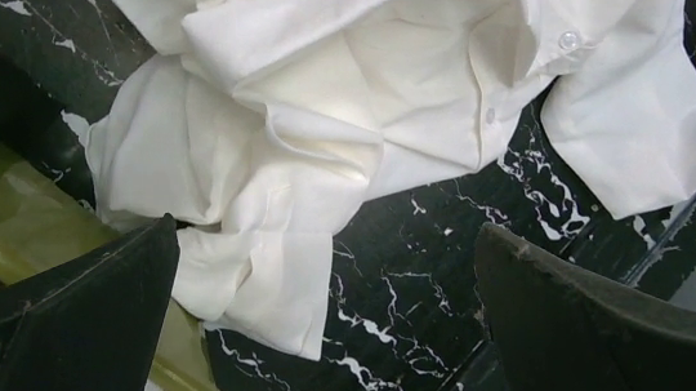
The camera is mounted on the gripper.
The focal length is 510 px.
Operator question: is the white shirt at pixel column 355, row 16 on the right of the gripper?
yes
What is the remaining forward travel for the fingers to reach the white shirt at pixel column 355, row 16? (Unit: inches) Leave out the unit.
4.7
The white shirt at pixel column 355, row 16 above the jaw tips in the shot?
yes
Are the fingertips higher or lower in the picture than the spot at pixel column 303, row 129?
lower
